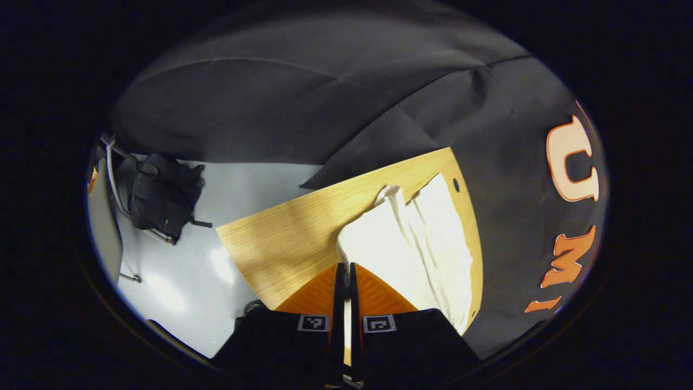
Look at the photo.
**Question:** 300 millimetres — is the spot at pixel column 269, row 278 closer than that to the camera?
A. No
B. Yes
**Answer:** B.

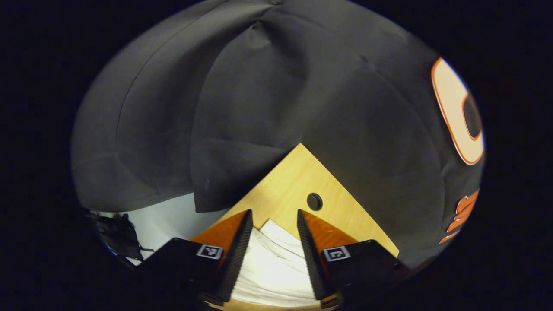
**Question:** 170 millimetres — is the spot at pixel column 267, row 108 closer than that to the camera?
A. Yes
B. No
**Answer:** B.

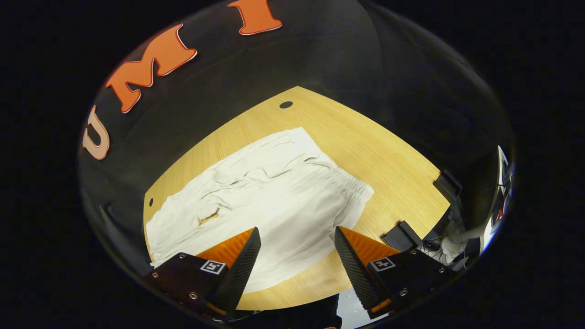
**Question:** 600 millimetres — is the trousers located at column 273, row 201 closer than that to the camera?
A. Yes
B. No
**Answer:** A.

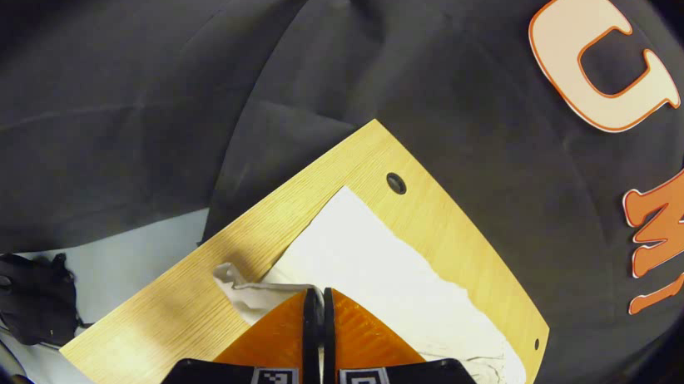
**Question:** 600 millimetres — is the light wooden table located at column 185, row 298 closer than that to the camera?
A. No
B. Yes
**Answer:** B.

